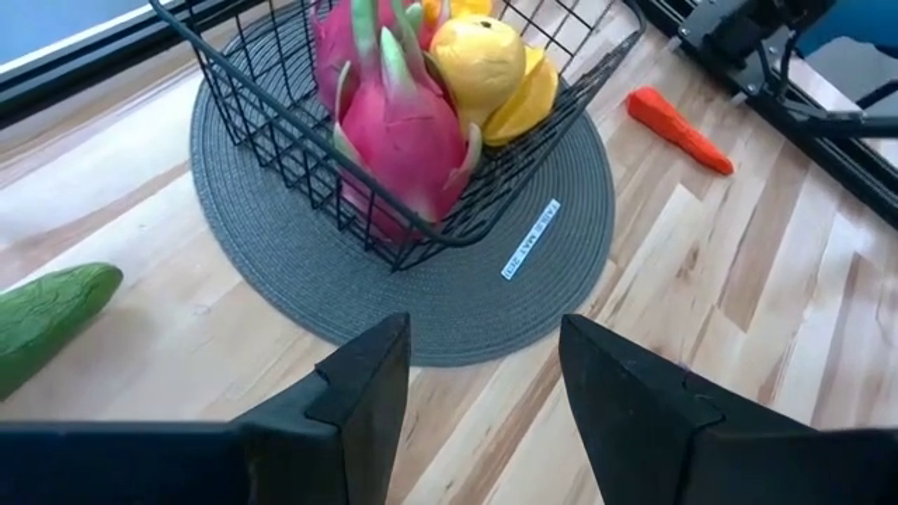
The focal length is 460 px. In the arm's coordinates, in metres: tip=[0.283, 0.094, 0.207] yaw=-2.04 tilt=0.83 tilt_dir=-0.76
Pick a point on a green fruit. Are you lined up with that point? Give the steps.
Green fruit: pixel (51, 306)
Going straight down, the gripper lands at: (369, 418)
Error right in the picture: about -0.179 m
Error up in the picture: about 0.048 m
Picture right, in the arm's axes = (cos(yaw), sin(yaw)) = (cos(-2.04), sin(-2.04)) = (-0.452, -0.892)
Picture up, in the arm's axes = (-sin(yaw), cos(yaw)) = (0.892, -0.452)
Move = error right * picture right + error up * picture up = -0.179 * (-0.452, -0.892) + 0.048 * (0.892, -0.452) = (0.124, 0.138) m
Target = tip + move = (0.283, 0.094) + (0.124, 0.138) = (0.407, 0.232) m
Length of the move = sqrt(0.124^2 + 0.138^2) = 0.186 m
Lined up (within 0.02 m)? 0.186 >= 0.02, so no
